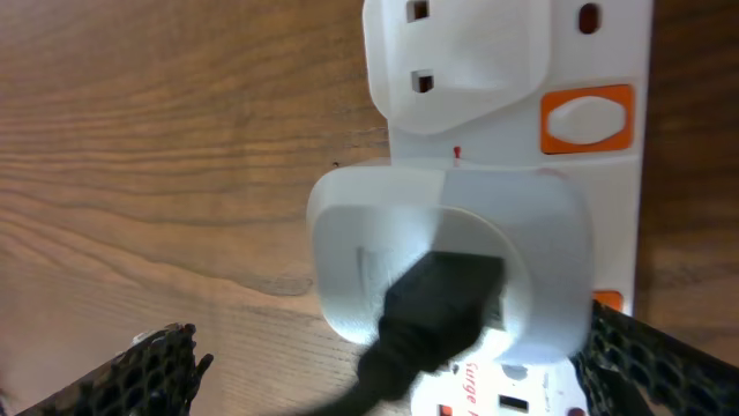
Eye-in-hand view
To point right at the white adapter seen at column 509, row 76, I need to shift 0.036 m right and 0.062 m up.
The axial distance from the jaws to the white adapter seen at column 509, row 76 is 0.026 m.
